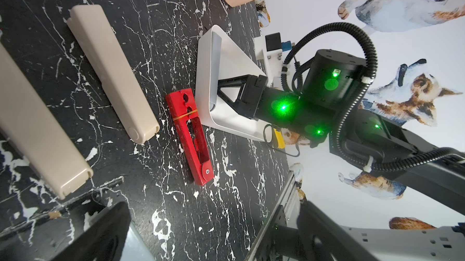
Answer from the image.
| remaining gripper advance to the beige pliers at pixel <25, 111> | 50 mm |
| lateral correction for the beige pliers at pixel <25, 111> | left |
